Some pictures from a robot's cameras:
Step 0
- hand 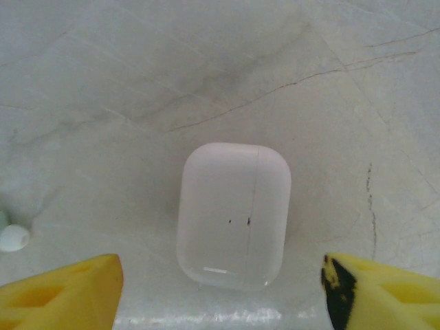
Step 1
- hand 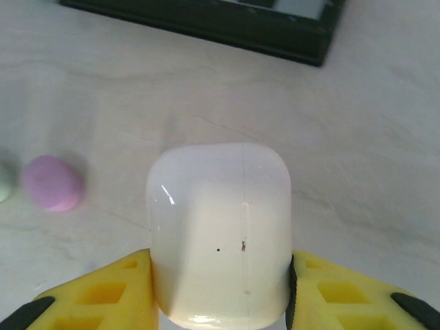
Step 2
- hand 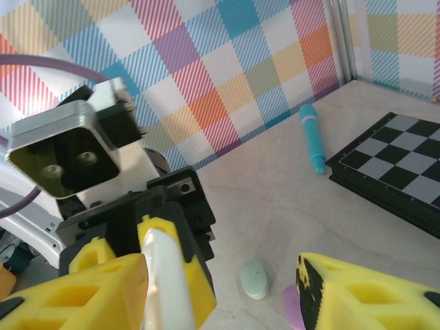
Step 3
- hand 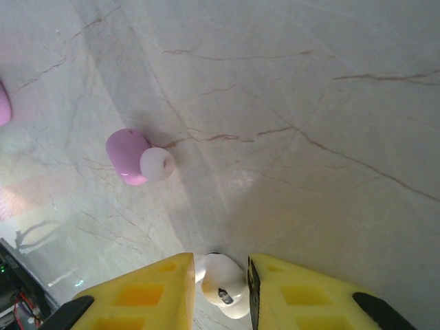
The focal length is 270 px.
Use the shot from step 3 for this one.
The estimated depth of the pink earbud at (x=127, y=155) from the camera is 96 millimeters.
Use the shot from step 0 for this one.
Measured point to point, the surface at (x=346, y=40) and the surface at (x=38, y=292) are 144 millimeters apart.
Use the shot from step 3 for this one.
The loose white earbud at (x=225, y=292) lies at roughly 90 millimeters from the camera.
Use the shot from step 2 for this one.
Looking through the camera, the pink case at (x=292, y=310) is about 358 millimeters away.
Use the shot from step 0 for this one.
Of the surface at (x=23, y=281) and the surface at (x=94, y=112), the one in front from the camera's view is the surface at (x=23, y=281).
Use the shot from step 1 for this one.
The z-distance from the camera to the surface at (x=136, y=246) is 244 millimeters.
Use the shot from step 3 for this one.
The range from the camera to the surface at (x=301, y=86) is 63 millimeters.
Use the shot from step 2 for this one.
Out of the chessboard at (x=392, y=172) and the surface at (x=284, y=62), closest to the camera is the chessboard at (x=392, y=172).
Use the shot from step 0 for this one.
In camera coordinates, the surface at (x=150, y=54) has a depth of 126 millimeters.
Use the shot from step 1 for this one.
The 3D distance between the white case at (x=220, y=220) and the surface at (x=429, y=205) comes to 225 millimeters.
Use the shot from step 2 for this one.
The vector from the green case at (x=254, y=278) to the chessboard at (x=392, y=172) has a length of 277 millimeters.
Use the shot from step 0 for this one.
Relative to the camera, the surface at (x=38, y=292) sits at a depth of 70 millimeters.
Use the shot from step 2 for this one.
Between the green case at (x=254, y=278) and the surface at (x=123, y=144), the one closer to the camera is the surface at (x=123, y=144).
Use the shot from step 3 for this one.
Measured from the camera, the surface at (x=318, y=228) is 72 millimeters away.
